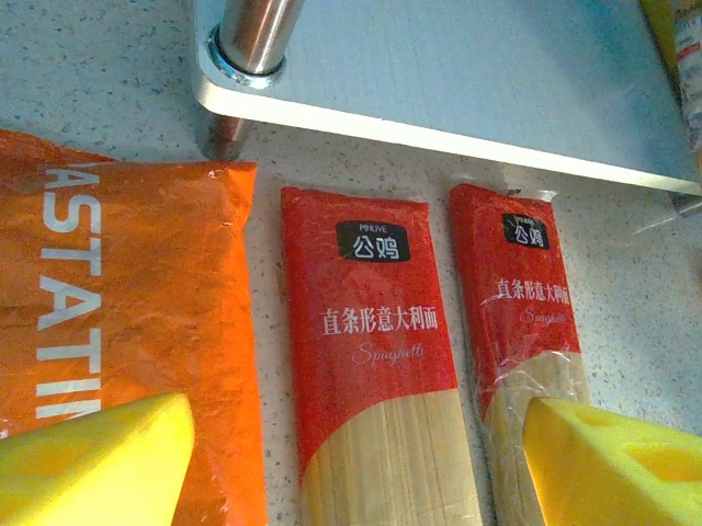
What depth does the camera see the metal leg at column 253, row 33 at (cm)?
14.8 cm.
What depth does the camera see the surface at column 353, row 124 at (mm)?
191 mm.
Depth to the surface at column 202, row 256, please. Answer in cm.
15.6 cm.
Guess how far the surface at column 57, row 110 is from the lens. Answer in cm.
19.1 cm.
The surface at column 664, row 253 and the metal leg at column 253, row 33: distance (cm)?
41.2 cm.
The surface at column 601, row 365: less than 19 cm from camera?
No.
